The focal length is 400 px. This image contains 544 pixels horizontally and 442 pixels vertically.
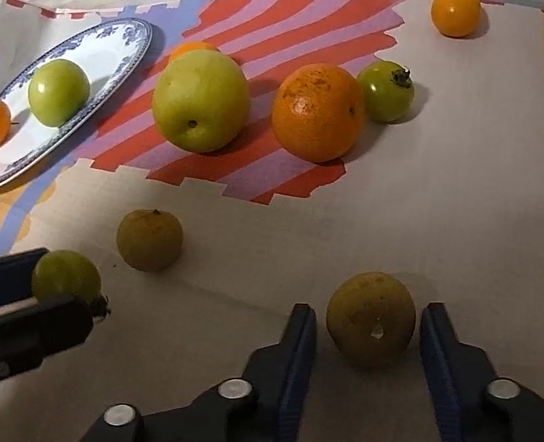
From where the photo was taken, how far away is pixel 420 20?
226 millimetres

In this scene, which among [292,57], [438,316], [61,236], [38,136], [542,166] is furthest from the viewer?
[38,136]

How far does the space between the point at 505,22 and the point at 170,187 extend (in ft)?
0.748

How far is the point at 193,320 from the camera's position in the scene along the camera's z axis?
147 mm

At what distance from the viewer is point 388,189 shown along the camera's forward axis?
0.157m

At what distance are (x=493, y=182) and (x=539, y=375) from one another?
8.3 centimetres

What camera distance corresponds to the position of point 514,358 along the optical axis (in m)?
0.105

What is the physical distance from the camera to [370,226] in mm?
150

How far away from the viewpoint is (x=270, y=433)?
0.237ft

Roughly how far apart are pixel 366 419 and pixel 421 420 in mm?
17

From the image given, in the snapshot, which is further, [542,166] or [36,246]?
[36,246]

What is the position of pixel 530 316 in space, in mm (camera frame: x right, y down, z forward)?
(86, 34, 110)

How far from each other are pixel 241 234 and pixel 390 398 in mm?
88

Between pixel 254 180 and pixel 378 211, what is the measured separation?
0.059 metres

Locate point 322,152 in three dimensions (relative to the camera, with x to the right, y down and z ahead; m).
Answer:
(0.020, -0.028, 0.160)

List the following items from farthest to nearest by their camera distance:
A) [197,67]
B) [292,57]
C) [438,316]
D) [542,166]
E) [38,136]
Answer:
1. [38,136]
2. [292,57]
3. [197,67]
4. [542,166]
5. [438,316]

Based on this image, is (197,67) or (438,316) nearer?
(438,316)

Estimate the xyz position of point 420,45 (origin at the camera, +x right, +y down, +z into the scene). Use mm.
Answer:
(86, -108, 212)

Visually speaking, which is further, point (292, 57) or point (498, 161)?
point (292, 57)

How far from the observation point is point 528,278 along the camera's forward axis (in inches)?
4.63

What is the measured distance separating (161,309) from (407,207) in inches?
4.24

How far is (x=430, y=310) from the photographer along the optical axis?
106 mm

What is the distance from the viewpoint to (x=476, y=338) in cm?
11.3
